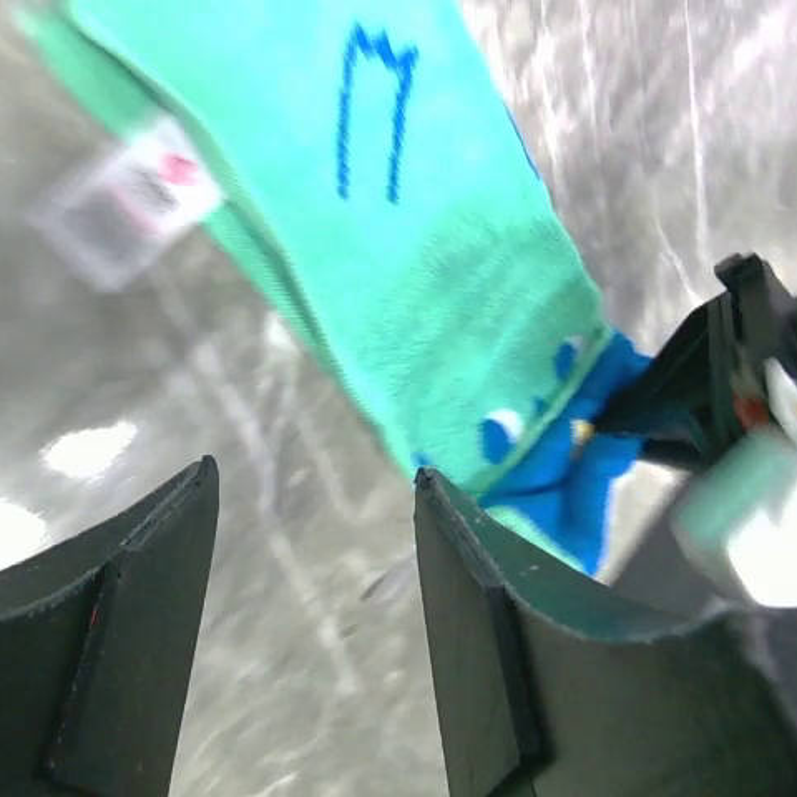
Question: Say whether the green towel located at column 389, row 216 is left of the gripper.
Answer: No

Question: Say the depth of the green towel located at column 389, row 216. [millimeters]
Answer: 246 millimeters

